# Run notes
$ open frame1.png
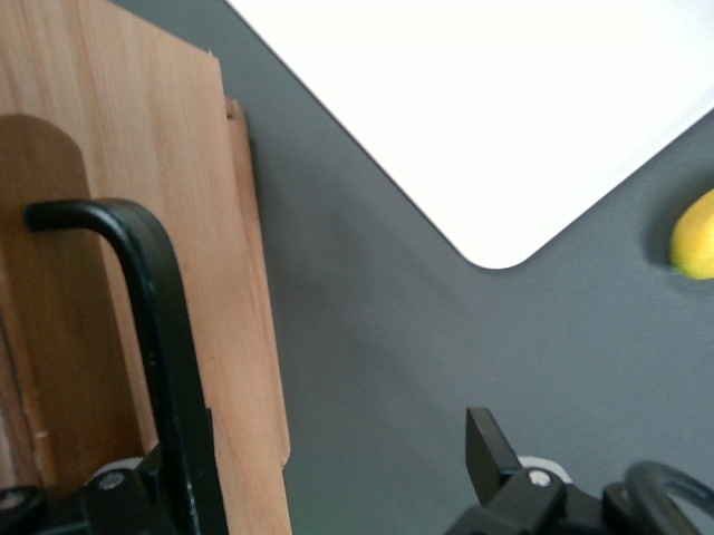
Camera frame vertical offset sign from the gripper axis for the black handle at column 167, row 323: up
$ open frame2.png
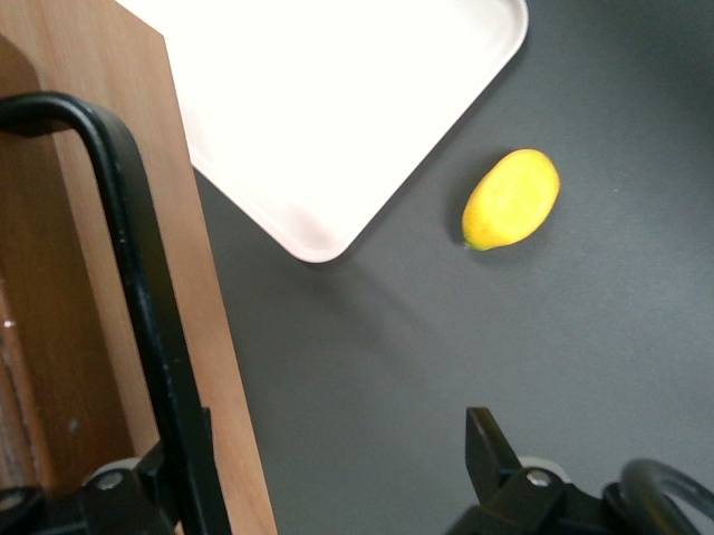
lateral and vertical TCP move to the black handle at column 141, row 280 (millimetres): 45 to the left; 56 up
